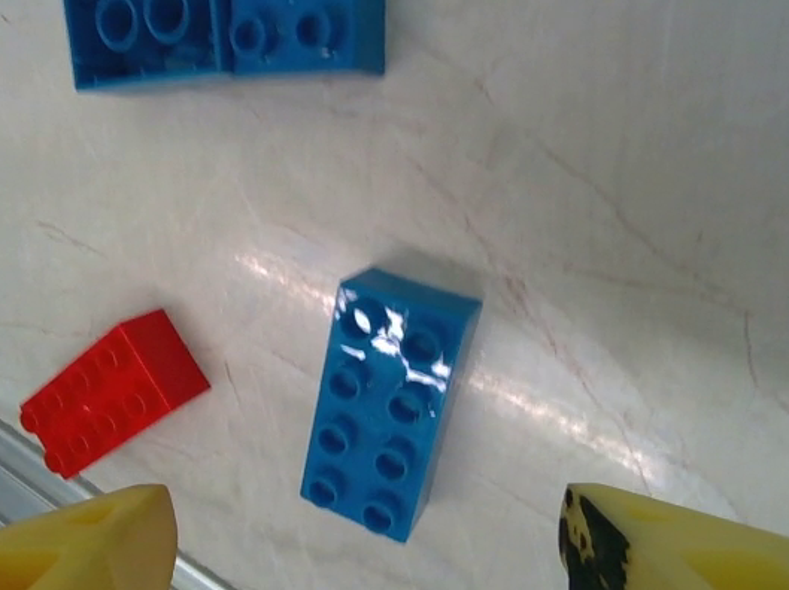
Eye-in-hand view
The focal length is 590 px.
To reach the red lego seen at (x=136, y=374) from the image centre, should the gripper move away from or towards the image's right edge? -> away from
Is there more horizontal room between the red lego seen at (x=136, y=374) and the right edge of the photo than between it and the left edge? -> yes
